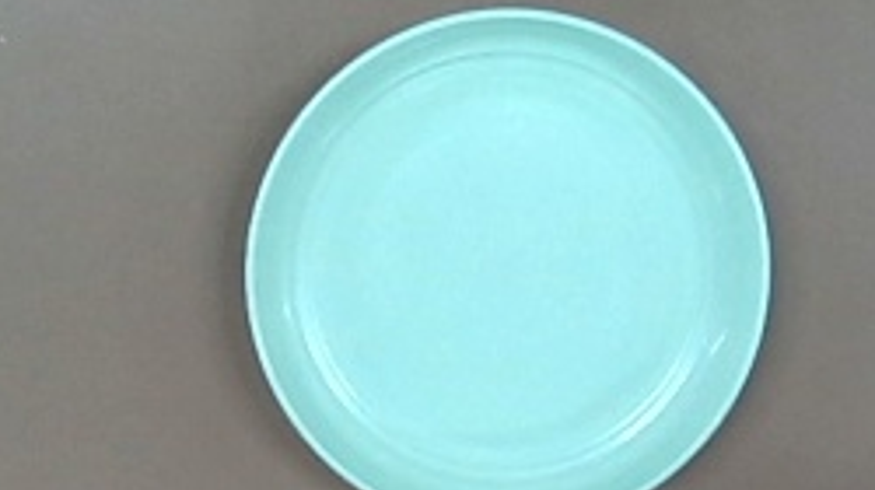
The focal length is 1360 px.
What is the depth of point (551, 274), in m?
0.534
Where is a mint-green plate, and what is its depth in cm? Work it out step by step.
Location: (505, 239)
Edges: (246, 273), (768, 273)
Span in pixels = 768 − 246 = 522 px
Real span ≈ 19.8 cm
Distance = focal length × real span ÷ span in pixels = 1360 × 19.8 ÷ 522 = 51.6 cm
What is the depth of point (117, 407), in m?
0.550
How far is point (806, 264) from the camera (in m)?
0.537
